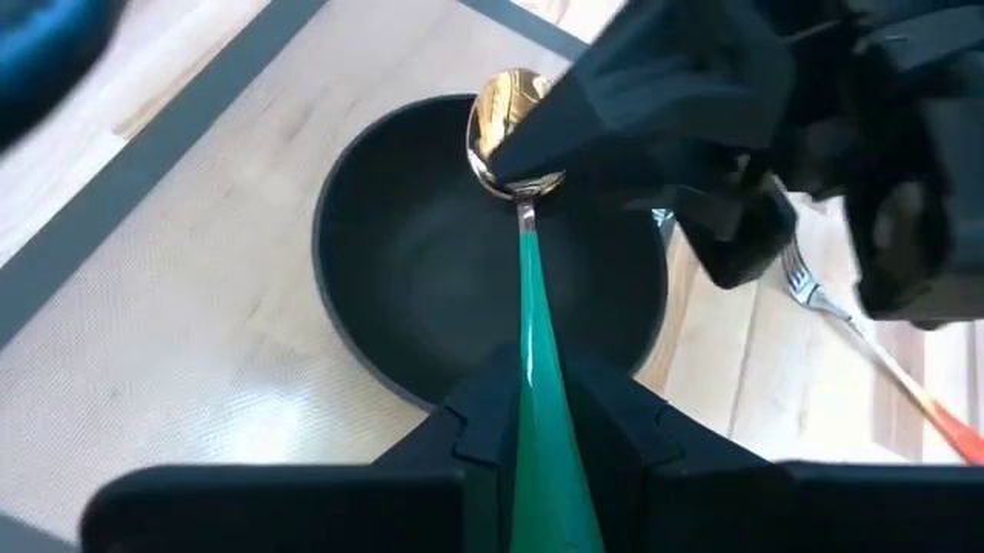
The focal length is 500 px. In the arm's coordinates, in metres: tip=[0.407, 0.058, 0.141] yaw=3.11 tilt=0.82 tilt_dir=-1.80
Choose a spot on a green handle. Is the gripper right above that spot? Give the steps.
Green handle: at (555, 523)
Spot straight below the gripper: (453, 454)
Offset right in the picture ≈ -0.005 m (measured parallel to the ground, though from here the point appears right of the landing spot)
Offset up in the picture ≈ -0.031 m
Picture right, in the arm's axes = (cos(yaw), sin(yaw)) = (cos(3.11), sin(3.11)) = (-1.000, 0.032)
Picture up, in the arm's axes = (-sin(yaw), cos(yaw)) = (-0.032, -1.000)
Move = offset right × picture right + offset up × picture up = -0.005 × (-1.000, 0.032) + (-0.031) × (-0.032, -1.000) = (0.006, 0.031) m
Target = tip + move = (0.407, 0.058) + (0.006, 0.031) = (0.413, 0.089) m
Distance to move = √(0.006² + 0.031²) = 0.032 m
Lined up (within 0.02 m)? 0.032 ≥ 0.02, so no
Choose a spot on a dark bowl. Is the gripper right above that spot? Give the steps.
Dark bowl: at (415, 231)
Spot straight below the gripper: (453, 454)
Offset right in the picture ≈ -0.028 m
Offset up in the picture ≈ 0.102 m
Picture right, in the arm's axes = (cos(yaw), sin(yaw)) = (cos(3.11), sin(3.11)) = (-1.000, 0.032)
Picture up, in the arm's axes = (-sin(yaw), cos(yaw)) = (-0.032, -1.000)
Move = offset right × picture right + offset up × picture up = -0.028 × (-1.000, 0.032) + 0.102 × (-0.032, -1.000) = (0.025, -0.103) m
Target = tip + move = (0.407, 0.058) + (0.025, -0.103) = (0.432, -0.045) m
Distance to move = √(0.025² + (-0.103)²) = 0.106 m
Lined up (within 0.02 m)? 0.106 ≥ 0.02, so no
